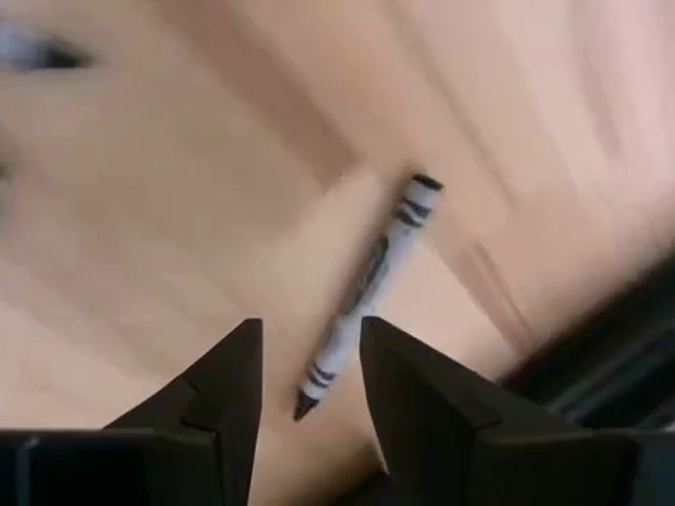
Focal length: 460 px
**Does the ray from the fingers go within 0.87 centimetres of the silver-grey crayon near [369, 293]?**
no

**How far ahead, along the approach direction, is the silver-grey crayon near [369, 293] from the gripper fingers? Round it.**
That'd be 3 centimetres.

